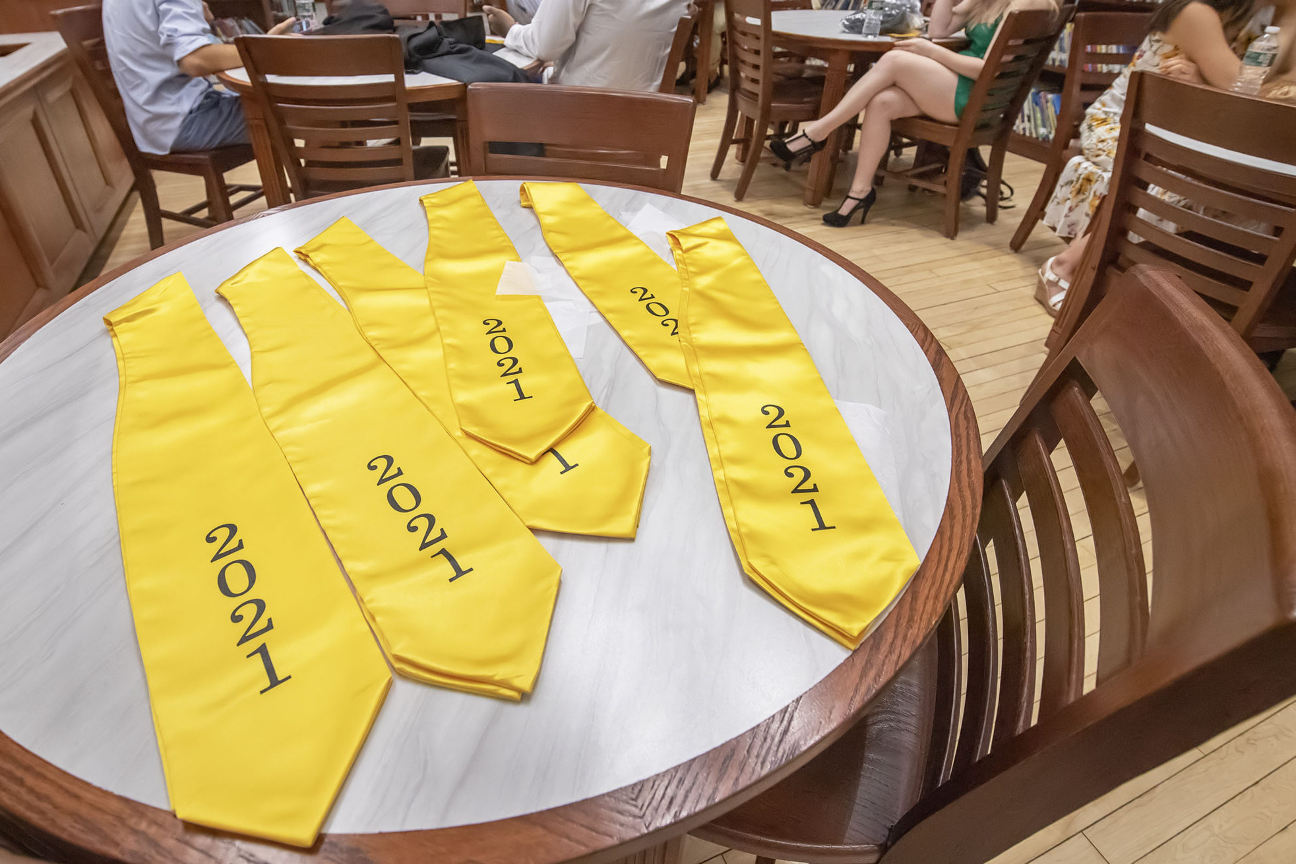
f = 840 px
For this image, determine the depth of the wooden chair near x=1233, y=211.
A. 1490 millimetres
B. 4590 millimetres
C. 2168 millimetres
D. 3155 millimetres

A

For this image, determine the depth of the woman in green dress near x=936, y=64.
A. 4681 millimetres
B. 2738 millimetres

B

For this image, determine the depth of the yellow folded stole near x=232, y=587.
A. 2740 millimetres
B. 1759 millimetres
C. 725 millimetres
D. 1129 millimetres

C

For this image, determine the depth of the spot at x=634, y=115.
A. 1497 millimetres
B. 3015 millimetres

A

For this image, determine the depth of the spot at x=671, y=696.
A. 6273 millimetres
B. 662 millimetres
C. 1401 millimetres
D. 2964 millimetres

B

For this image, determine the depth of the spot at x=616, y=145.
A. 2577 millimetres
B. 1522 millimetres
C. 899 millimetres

B

